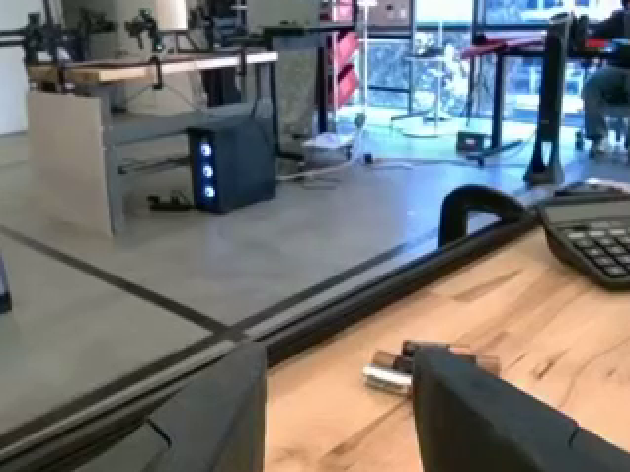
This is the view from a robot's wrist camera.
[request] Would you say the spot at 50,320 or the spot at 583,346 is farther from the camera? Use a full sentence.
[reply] Given the spot at 50,320 and the spot at 583,346, the farther one from the lens is the spot at 50,320.
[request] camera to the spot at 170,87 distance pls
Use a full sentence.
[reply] From the lens, the spot at 170,87 is about 3.67 m away.
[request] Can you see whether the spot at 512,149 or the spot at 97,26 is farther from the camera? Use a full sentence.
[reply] In terms of distance to the camera, between the spot at 512,149 and the spot at 97,26 the larger belongs to the spot at 512,149.
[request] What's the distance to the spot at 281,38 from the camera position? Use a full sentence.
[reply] Measured from the camera, the spot at 281,38 is 3.87 m away.
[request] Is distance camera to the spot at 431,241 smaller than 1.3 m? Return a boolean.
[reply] false
